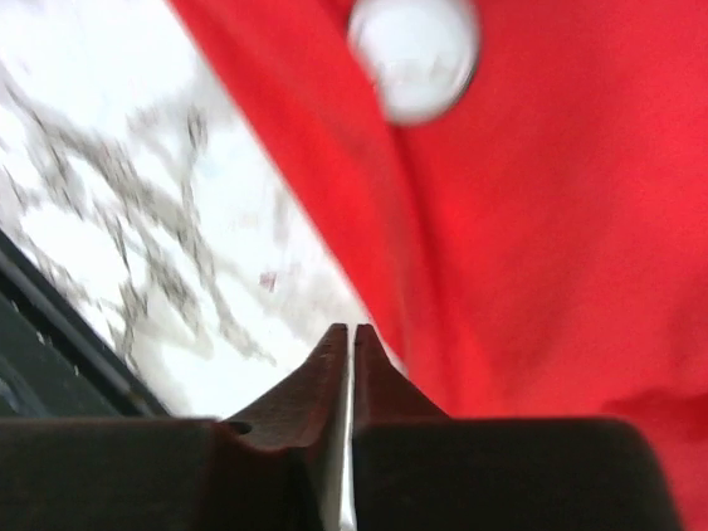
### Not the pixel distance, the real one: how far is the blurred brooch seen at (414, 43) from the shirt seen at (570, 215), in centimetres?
Roughly 7.8cm.

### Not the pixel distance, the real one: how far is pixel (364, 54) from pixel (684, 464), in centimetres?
Roughly 19.7cm.

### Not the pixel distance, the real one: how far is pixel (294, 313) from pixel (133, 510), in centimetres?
Roughly 19.4cm.

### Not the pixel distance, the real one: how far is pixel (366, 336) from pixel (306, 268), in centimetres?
Roughly 8.3cm.

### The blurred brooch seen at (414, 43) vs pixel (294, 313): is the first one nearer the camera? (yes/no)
Yes.

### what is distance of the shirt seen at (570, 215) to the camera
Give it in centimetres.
Roughly 16.8cm.

